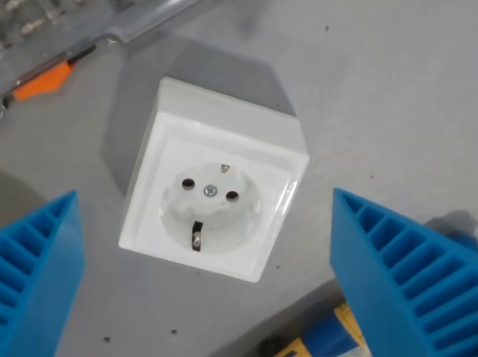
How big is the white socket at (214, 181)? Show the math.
True size ≈ 7.3 cm
Endpoints: (189, 265), (240, 100)
Size in the image = √((240 − 189)² + (265 − 100)²) = 173 px
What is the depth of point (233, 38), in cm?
26.5
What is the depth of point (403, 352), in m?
0.111
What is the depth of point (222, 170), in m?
0.243
